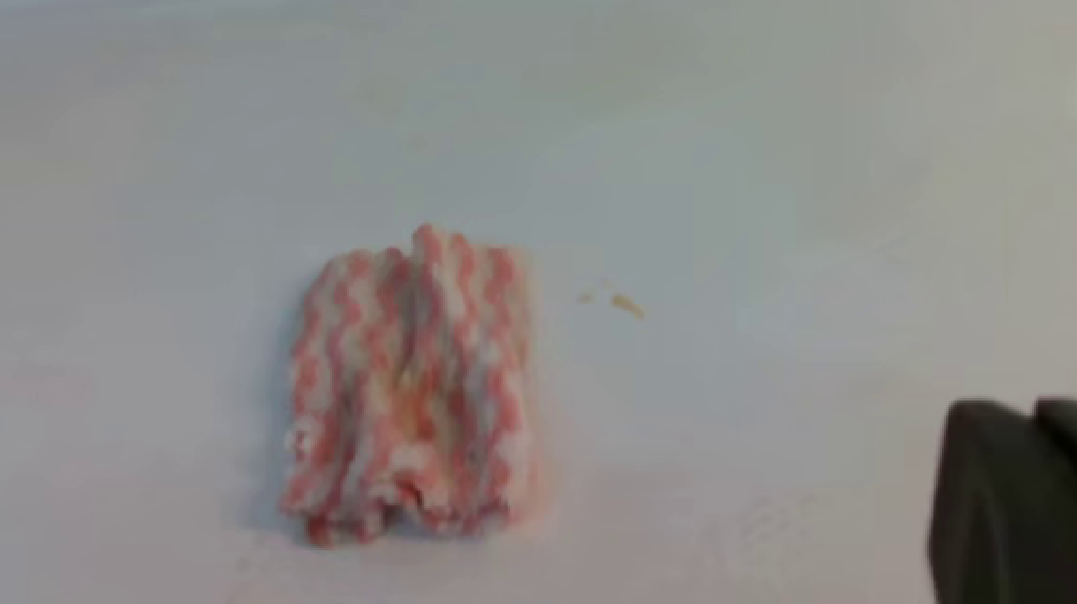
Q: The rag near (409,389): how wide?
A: About 73 mm.
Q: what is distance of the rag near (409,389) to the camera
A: About 337 mm.
